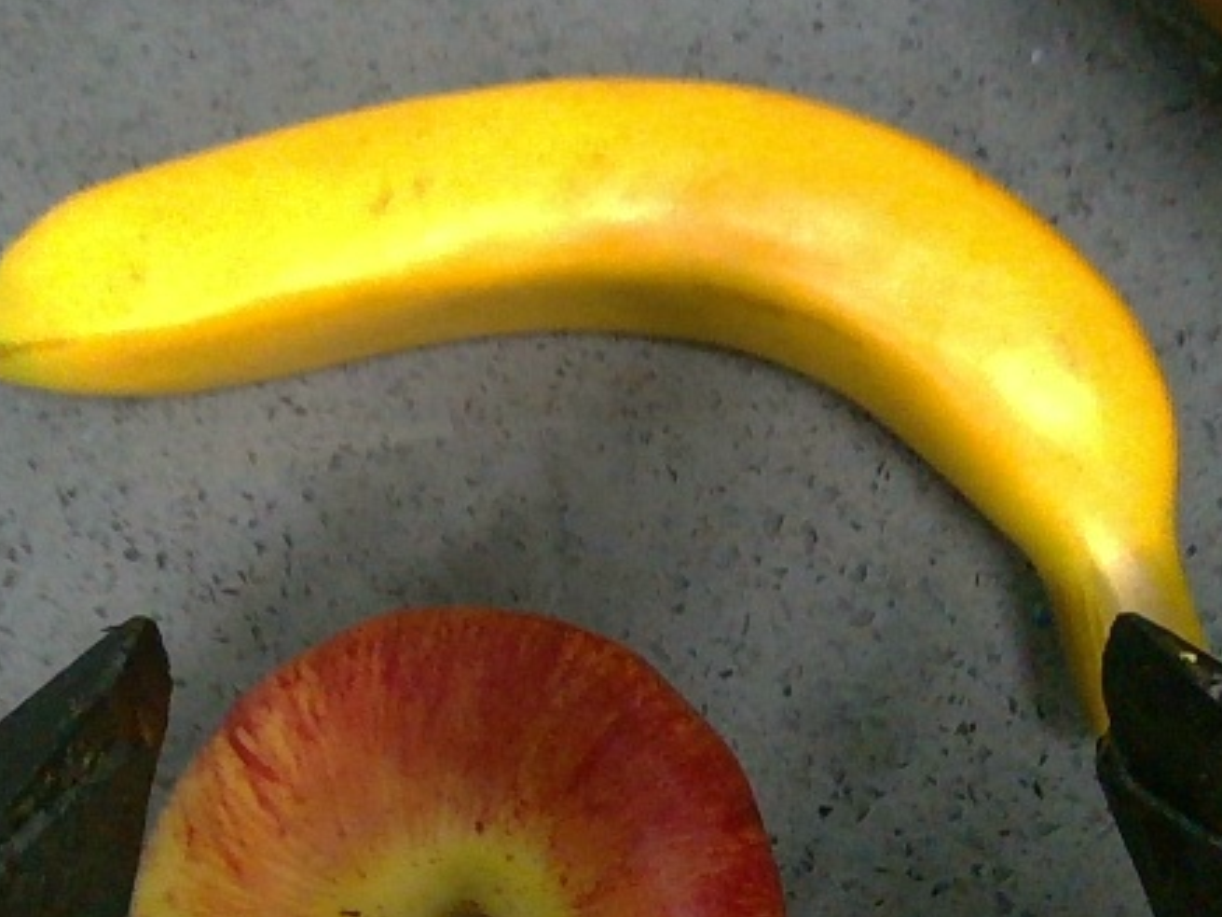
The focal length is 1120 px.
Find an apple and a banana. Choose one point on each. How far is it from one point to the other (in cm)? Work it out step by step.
Apple: at (462, 834), depth ≈ 10.2 cm
Banana: at (784, 230), depth ≈ 15.6 cm
Difference across the image ≈ 7.7 cm
Depth difference = 15.6 − 10.2 = 5.4 cm
Straight-line distance = √(difference across the image² + depth difference²) = √(7.7² + 5.4²) = 9.4 cm
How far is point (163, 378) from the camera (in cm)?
17.6
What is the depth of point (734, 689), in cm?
16.7
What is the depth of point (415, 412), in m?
0.19
